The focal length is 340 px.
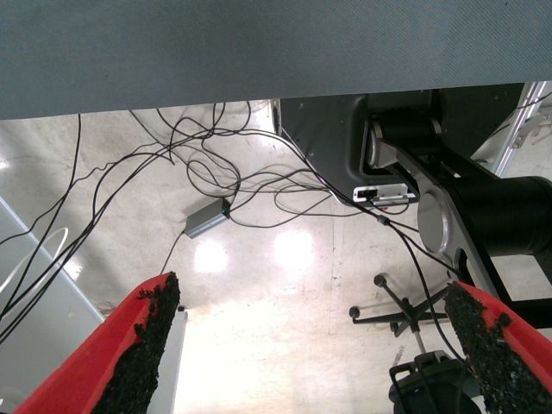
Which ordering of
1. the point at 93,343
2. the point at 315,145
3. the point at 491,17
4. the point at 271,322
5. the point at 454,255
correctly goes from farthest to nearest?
1. the point at 271,322
2. the point at 315,145
3. the point at 454,255
4. the point at 491,17
5. the point at 93,343

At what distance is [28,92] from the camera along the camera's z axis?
187mm

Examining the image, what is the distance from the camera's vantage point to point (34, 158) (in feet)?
4.040

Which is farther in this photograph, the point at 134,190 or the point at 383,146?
the point at 134,190

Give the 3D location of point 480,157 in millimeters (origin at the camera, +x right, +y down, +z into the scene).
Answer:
(777, -207, 1299)

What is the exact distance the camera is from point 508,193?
1.626 feet

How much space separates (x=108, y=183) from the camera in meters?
1.308

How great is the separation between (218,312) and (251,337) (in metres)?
0.398

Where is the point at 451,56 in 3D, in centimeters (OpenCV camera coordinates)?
(9.6, -8.7, 18.7)

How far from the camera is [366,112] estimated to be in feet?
2.805

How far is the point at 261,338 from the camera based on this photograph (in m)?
2.320

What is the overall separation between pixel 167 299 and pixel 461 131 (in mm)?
988

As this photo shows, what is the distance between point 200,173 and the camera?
132.1 centimetres

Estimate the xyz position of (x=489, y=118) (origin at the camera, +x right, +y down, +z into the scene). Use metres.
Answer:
(0.551, -0.244, 0.881)

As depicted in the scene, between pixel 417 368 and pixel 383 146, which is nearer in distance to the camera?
pixel 383 146

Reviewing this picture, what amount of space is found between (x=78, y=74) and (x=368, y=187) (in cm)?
88.8

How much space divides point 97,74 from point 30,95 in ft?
0.140

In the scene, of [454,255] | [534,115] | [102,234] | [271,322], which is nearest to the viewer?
[454,255]

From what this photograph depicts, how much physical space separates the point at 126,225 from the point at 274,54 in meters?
1.494

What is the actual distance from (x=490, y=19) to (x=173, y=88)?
0.577 ft

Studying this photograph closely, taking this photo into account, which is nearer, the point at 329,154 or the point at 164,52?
the point at 164,52

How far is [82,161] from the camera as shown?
1247 mm

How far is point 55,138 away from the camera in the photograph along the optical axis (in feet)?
3.859
